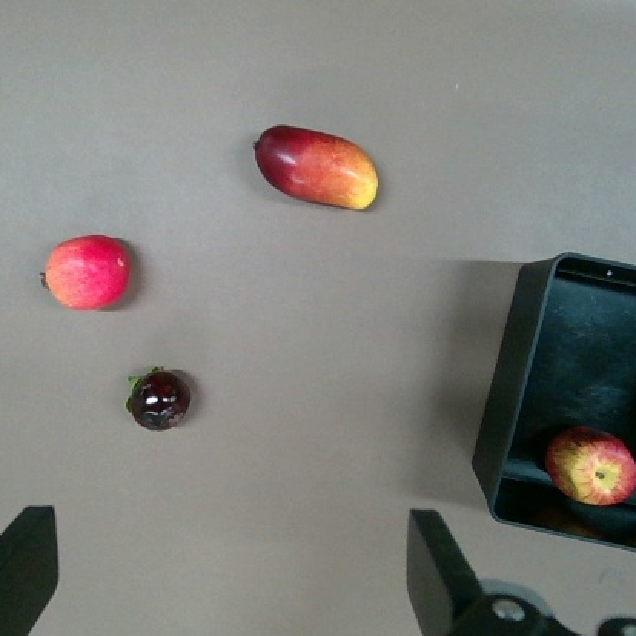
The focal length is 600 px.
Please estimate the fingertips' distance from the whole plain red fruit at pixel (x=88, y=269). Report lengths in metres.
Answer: The gap is 0.440 m.
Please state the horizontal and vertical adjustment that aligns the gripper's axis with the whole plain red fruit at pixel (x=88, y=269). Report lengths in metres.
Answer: Move 0.161 m left and 0.070 m up.
